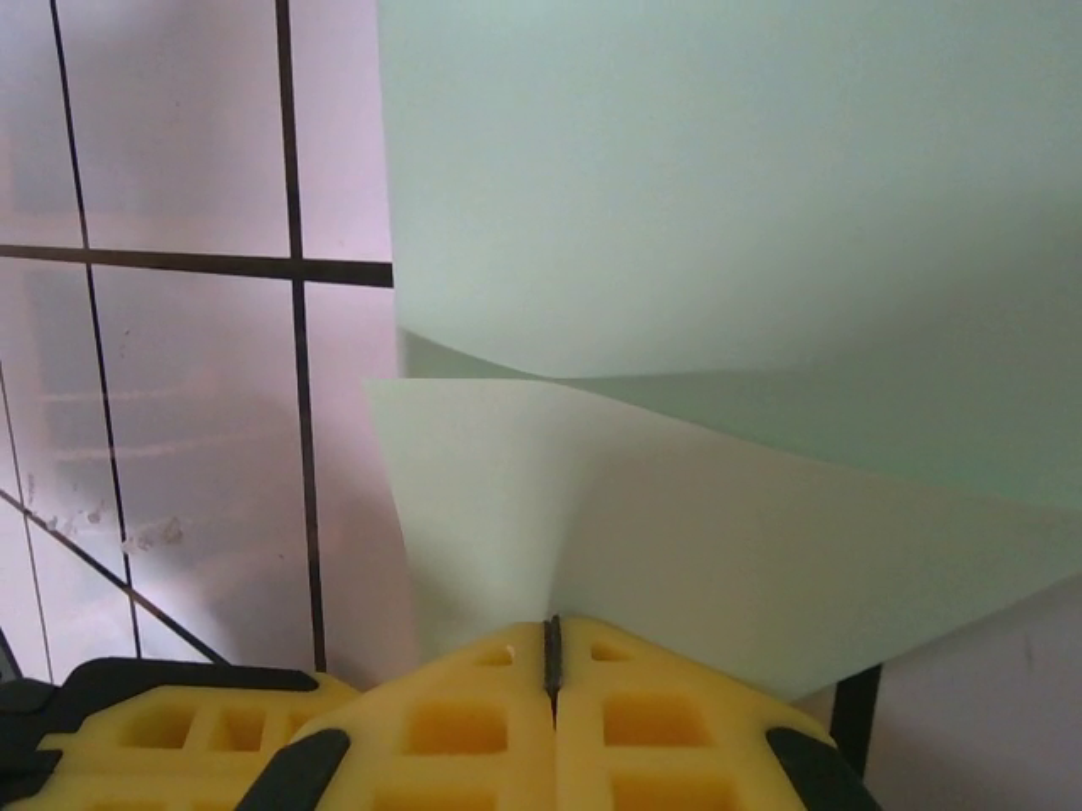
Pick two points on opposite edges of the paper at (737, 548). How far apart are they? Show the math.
Actual span ≈ 8.7 cm
Edge pixels: (398, 508), (1046, 585)
Span in the image = √((1046 - 398)² + (585 - 508)²) = 653 px
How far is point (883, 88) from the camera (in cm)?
6.0
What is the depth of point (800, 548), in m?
0.071
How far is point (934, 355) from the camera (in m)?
0.061
